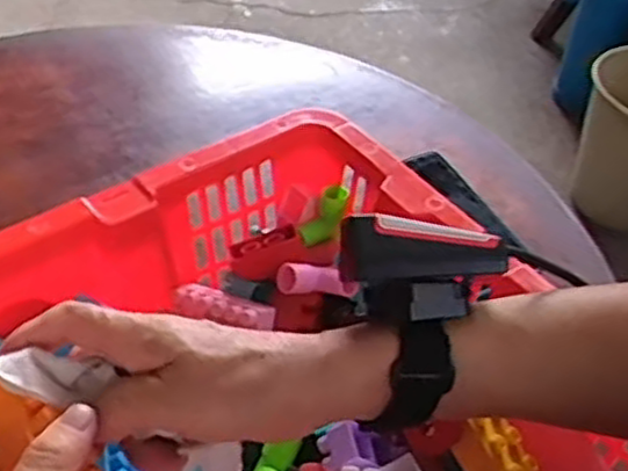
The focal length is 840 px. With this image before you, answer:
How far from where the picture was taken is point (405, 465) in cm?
44.9

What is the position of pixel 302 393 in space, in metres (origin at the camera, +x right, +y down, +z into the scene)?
(-0.005, 0.067, 0.356)

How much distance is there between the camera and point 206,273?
0.56 m

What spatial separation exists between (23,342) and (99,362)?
36 millimetres

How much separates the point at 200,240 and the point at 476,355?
244 mm

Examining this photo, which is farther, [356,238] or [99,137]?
[99,137]

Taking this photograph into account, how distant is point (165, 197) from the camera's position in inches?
20.02

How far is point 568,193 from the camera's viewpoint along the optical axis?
1.41m

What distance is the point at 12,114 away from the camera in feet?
2.61

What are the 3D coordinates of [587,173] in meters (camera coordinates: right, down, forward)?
(0.438, -0.099, 1.334)

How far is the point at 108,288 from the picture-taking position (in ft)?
1.69

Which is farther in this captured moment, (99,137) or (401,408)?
(99,137)

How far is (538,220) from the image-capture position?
0.70m

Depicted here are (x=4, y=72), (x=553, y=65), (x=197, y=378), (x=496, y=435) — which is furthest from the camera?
(x=553, y=65)

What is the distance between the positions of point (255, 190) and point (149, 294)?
9.8cm

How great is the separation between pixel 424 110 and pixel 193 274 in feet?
1.16

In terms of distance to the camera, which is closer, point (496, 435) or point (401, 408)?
point (401, 408)

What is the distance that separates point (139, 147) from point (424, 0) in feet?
4.07

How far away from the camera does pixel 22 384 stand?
0.36 m

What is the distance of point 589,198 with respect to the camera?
4.539ft

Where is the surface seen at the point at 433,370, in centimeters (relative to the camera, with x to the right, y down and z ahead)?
(5.1, 5.8, 36.1)

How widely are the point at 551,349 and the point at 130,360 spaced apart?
0.18m

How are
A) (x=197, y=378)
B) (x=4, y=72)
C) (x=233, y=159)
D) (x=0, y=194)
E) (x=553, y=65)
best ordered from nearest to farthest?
(x=197, y=378)
(x=233, y=159)
(x=0, y=194)
(x=4, y=72)
(x=553, y=65)
